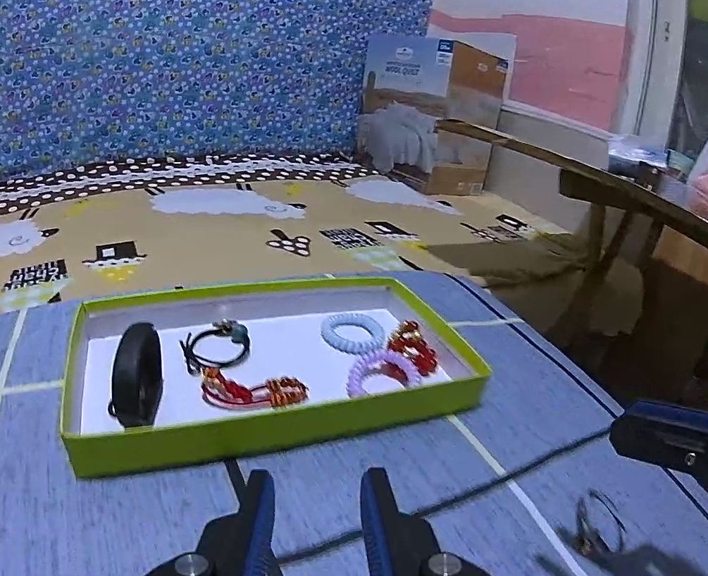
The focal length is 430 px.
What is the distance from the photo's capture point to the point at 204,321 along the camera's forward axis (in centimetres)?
34.3

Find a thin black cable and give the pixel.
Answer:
(461, 499)

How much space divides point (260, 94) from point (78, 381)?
130.6 cm

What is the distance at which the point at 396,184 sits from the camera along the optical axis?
1366mm

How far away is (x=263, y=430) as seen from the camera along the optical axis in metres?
0.224

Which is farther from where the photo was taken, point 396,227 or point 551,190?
point 551,190

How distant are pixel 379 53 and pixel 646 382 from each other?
137.0cm

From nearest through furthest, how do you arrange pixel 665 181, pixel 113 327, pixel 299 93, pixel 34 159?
pixel 113 327, pixel 665 181, pixel 34 159, pixel 299 93

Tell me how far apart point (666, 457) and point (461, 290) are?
374 millimetres

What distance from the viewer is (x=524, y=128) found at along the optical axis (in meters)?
1.379

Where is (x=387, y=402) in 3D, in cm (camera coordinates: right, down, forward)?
(2.1, 6.9, 25.8)

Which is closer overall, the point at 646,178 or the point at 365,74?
the point at 646,178

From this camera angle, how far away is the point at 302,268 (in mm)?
652

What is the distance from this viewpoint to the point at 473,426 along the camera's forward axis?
28.7cm

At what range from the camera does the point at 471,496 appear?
0.745 feet

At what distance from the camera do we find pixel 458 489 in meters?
0.230

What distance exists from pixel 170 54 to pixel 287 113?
1.496 feet

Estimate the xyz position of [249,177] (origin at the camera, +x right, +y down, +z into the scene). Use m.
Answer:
(-0.292, -0.328, 1.208)
